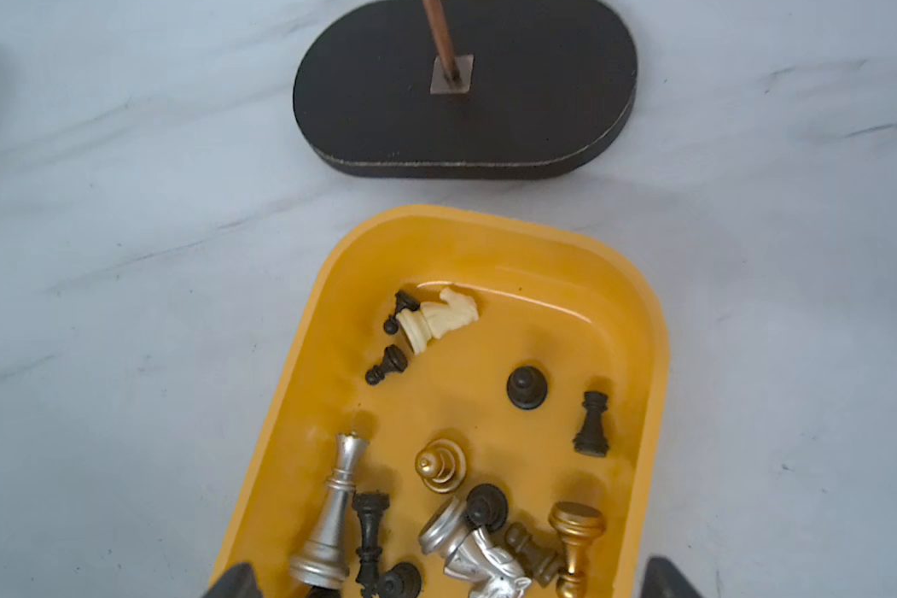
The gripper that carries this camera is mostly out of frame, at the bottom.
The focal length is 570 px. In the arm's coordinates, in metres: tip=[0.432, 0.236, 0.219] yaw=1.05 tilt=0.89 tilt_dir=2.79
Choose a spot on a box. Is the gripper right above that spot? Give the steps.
Box: at (655, 324)
Spot straight below the gripper: (532, 558)
Error right in the picture ≈ 0.058 m
Error up in the picture ≈ 0.083 m
Picture right, in the arm's axes = (cos(yaw), sin(yaw)) = (cos(1.05), sin(1.05)) = (0.498, 0.867)
Picture up, in the arm's axes = (-sin(yaw), cos(yaw)) = (-0.867, 0.498)
Move = error right · picture right + error up · picture up = 0.058 · (0.498, 0.867) + 0.083 · (-0.867, 0.498) = (-0.043, 0.092) m
Goal = tip + move = (0.432, 0.236) + (-0.043, 0.092) = (0.389, 0.328) m
Length of the move = √((-0.043)² + 0.092²) = 0.102 m
Lined up (within 0.02 m)? 0.102 ≥ 0.02, so no
